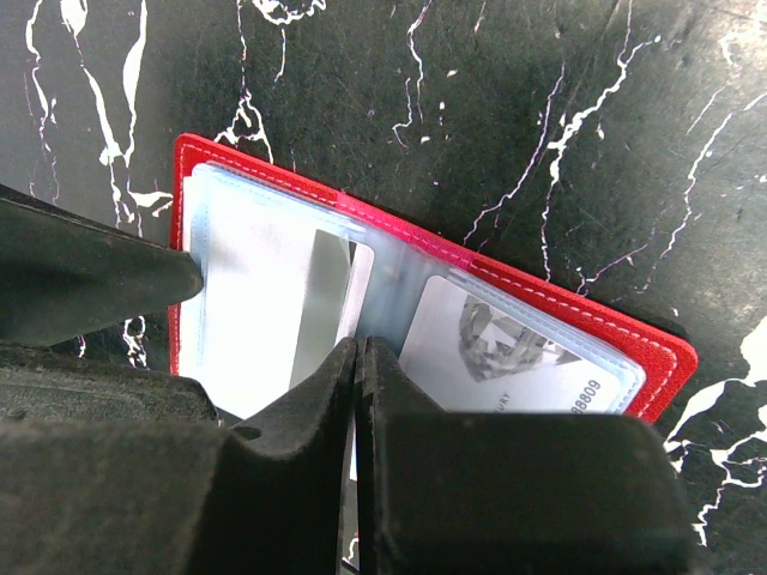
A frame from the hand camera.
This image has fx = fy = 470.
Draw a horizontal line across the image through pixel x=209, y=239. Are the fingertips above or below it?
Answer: below
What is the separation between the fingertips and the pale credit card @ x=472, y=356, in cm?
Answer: 3.7 cm
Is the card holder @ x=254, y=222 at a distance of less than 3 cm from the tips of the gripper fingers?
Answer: no
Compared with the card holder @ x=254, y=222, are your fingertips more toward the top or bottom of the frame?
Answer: bottom
